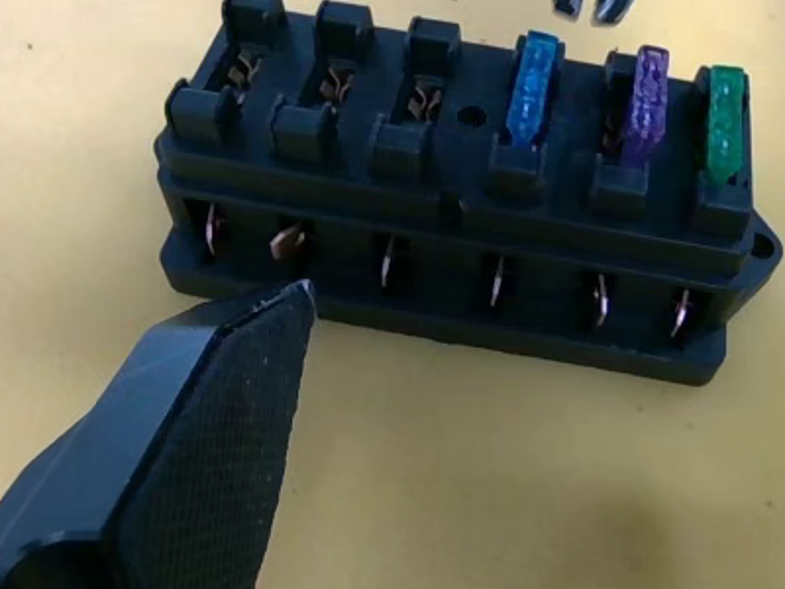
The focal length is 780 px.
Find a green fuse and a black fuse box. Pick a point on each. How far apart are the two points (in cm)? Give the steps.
Green fuse: pixel (725, 124), depth ≈ 11.8 cm
Black fuse box: pixel (336, 150), depth ≈ 11.6 cm
Difference in the image plane ≈ 5.9 cm
Depth difference = 11.8 - 11.6 = 0.2 cm
Straight-line distance = sqrt(difference in the image plane^2 + depth difference^2) = sqrt(5.9^2 + 0.2^2) = 5.9 cm
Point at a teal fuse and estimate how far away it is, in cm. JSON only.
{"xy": [528, 105], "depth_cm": 11.8}
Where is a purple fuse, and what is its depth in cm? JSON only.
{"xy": [646, 110], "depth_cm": 11.5}
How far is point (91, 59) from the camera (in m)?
0.160
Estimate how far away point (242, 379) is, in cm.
7.7
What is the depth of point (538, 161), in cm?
11.1
